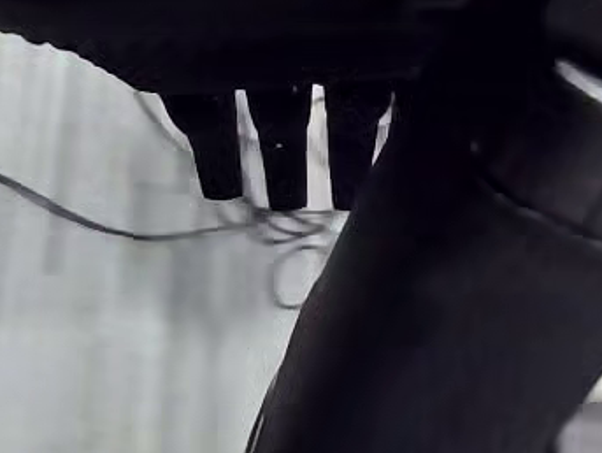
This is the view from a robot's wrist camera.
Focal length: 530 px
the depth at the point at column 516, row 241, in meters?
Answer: 0.049 m.
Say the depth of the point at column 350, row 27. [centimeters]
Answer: 6.3 cm.
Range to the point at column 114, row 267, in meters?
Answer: 0.759 m.
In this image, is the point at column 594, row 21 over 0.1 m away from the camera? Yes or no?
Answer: No.
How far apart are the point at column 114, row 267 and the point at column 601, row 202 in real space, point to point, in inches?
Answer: 30.3 in.
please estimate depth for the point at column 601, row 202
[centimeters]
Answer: 4.6 cm.
